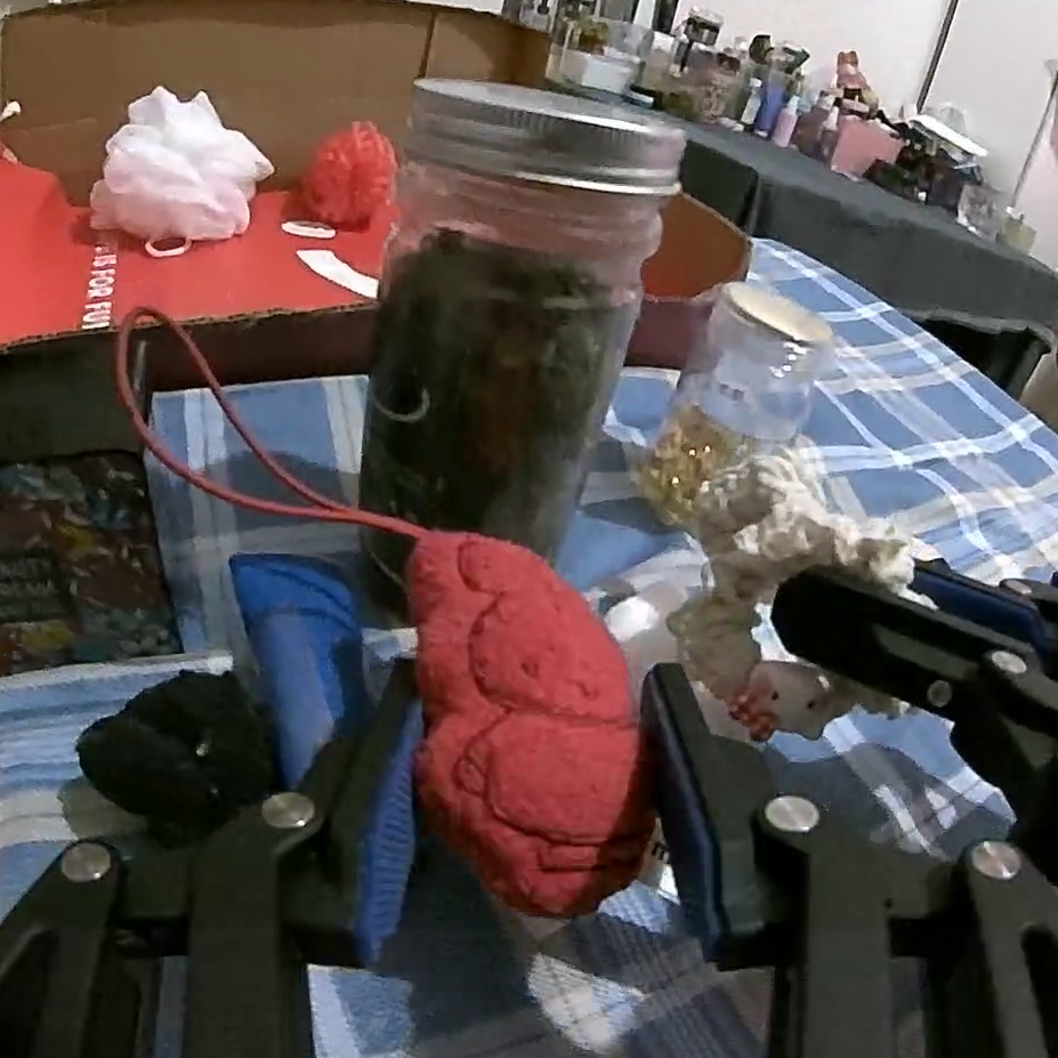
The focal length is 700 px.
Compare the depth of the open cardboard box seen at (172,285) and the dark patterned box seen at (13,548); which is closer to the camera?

dark patterned box

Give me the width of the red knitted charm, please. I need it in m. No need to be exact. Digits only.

0.03

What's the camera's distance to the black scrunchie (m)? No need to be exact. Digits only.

0.11

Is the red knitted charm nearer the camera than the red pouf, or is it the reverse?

red knitted charm

